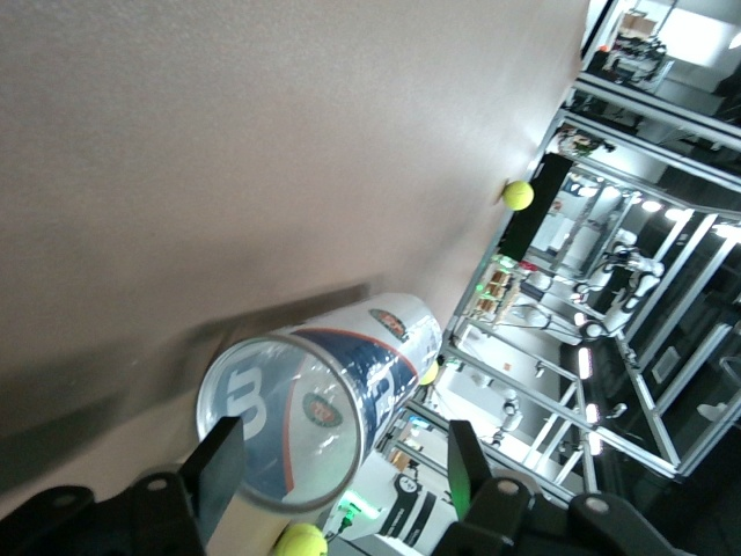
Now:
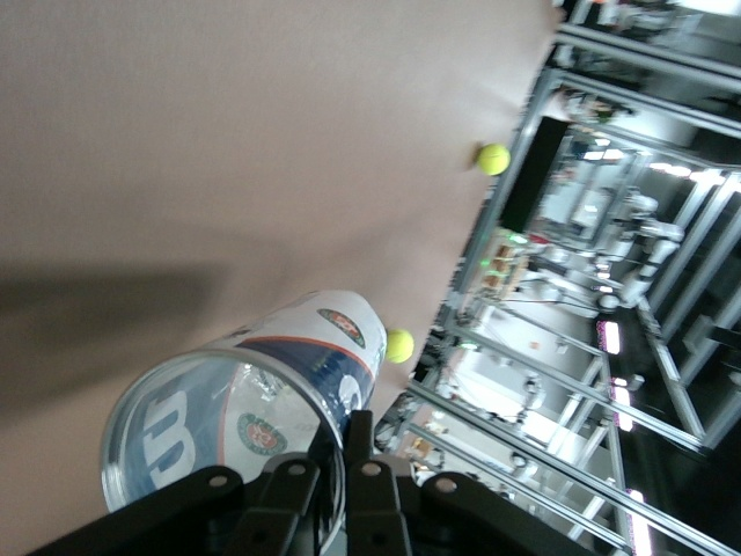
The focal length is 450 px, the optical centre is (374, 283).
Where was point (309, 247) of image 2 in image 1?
[403, 280]
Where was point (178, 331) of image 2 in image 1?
hidden
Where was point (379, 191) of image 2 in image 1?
[449, 228]
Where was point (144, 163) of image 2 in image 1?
[358, 218]
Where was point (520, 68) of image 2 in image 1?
[546, 112]
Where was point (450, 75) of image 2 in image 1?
[511, 124]
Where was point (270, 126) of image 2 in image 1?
[419, 180]
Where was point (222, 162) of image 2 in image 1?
[389, 213]
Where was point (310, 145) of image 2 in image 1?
[432, 193]
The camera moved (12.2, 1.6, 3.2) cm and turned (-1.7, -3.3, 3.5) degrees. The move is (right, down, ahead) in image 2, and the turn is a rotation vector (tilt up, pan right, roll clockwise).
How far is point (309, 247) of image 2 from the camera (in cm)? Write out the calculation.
In image 1: (403, 280)
Lens distortion: small
Corrected for the turn = (403, 280) rotated by (1.7, 3.3, -3.5) degrees = (429, 264)
Parallax in x = 429 − 309 = 120 px
Pixels from centre = 429 − 374 = 55 px
Depth = (focal length × move right − pixels from centre × move ahead) ÷ parallax = (450 × 12.2 − 55 × 3.2) ÷ 120 = (5490 − 176) ÷ 120 = 5314 ÷ 120 = 44.3 cm
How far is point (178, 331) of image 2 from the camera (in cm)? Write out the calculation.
In image 1: hidden, so can't triangulate
Depth by eye ≈ 31.6 cm
